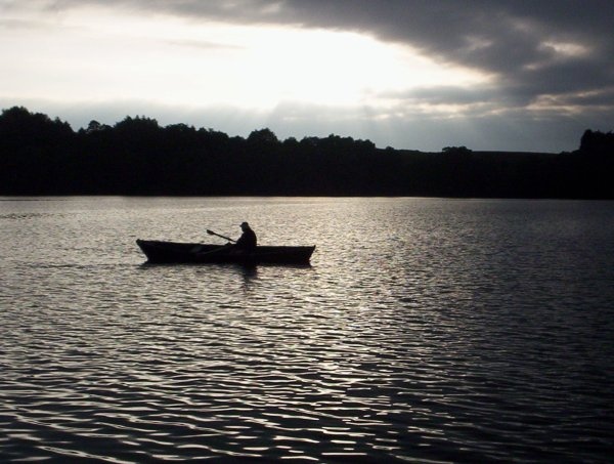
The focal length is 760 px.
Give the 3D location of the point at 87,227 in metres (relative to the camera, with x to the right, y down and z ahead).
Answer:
(-21.66, -0.40, 75.00)

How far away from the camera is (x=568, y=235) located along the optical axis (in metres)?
71.3

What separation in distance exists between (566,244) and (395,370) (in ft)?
151

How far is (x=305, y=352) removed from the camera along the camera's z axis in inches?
778

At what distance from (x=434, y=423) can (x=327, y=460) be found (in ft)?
9.15

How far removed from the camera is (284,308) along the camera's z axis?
90.5ft

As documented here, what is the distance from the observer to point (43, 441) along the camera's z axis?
12648 mm

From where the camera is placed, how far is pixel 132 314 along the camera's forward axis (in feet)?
84.0

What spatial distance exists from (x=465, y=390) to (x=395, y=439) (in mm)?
3683

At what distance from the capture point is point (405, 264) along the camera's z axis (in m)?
44.8

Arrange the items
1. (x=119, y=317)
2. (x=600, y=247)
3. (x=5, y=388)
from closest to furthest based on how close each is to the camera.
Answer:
1. (x=5, y=388)
2. (x=119, y=317)
3. (x=600, y=247)

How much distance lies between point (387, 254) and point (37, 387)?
3779 cm

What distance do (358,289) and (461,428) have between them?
1999 cm

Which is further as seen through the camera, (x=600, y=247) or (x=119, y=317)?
(x=600, y=247)

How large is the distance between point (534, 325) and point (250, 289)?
13207 mm

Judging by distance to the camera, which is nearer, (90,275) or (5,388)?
(5,388)

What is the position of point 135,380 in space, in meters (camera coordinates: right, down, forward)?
(-3.76, 3.25, 16.67)

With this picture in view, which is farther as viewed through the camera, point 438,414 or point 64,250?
point 64,250

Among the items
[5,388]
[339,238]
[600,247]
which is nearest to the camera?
[5,388]

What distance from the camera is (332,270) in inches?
1628

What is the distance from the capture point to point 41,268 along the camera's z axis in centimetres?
3953

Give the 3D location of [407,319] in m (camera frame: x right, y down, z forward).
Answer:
(3.39, 2.92, 25.55)

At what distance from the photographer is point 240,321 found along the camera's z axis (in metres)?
24.6
